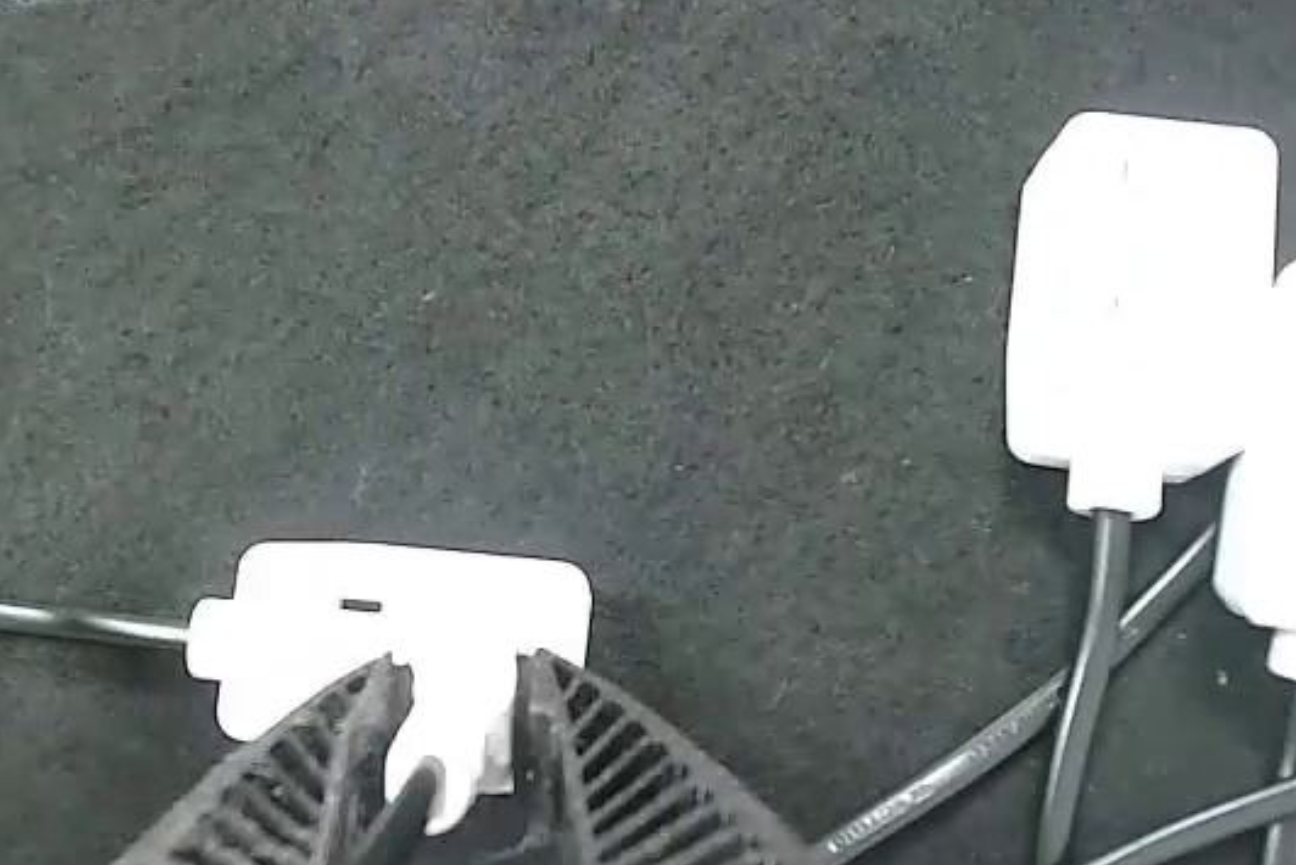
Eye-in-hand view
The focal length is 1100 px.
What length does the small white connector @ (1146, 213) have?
5.5 cm
